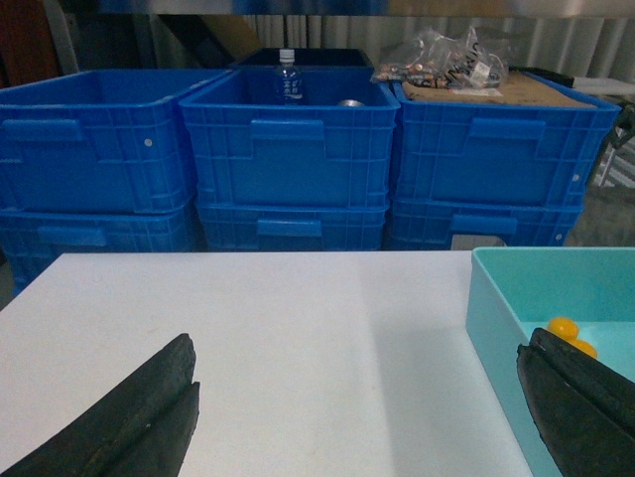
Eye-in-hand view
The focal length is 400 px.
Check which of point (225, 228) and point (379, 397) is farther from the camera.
Point (225, 228)

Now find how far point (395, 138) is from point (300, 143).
16.3 cm

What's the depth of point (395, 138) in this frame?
64.7 cm

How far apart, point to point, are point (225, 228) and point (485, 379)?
45.1 cm

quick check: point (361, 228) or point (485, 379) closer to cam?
Point (485, 379)

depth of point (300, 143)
58.6 cm

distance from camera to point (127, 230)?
61.1 cm

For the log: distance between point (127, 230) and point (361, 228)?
36.4 cm

